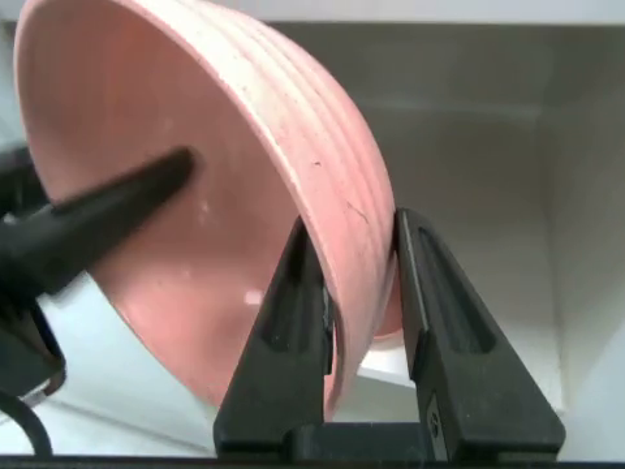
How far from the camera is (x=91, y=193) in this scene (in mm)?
165

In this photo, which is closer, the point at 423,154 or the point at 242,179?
the point at 242,179

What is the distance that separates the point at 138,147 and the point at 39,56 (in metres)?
0.046

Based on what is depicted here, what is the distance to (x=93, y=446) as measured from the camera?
715 millimetres

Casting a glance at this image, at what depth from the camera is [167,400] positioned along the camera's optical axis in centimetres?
54.5

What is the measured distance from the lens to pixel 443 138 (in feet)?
1.977

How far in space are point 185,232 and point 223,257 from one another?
2.0 centimetres

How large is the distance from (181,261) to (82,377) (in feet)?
1.661

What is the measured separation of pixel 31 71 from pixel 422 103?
0.590 meters

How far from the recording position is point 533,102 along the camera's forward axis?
1.913 ft

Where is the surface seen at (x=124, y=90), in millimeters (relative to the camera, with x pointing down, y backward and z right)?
(-53, -158, -70)

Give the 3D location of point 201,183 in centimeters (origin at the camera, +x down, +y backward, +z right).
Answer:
(-2.2, -18.1, -4.7)

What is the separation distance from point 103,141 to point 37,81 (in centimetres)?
3.1

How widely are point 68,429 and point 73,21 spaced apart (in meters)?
0.809

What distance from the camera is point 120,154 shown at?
17.4cm

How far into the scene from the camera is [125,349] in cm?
47.1

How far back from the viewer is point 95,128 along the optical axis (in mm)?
165

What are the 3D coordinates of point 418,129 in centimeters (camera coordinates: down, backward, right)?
(-15.6, -62.4, 15.8)

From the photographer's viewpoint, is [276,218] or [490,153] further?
[490,153]

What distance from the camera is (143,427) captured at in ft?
2.243
